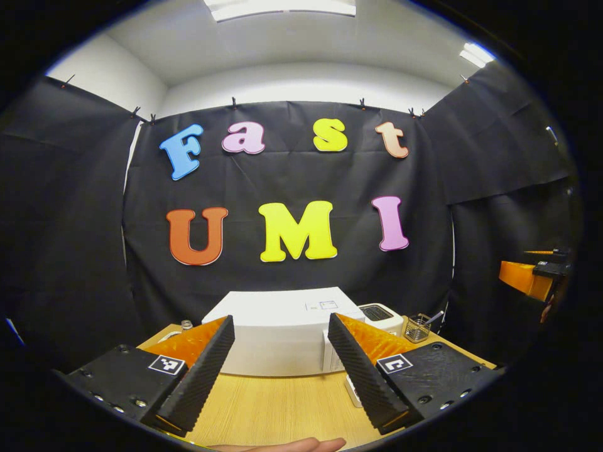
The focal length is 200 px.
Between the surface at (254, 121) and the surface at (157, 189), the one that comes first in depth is the surface at (157, 189).
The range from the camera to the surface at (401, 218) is 925 mm.
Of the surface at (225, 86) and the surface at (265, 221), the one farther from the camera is the surface at (225, 86).
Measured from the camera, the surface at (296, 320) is 411 mm away.
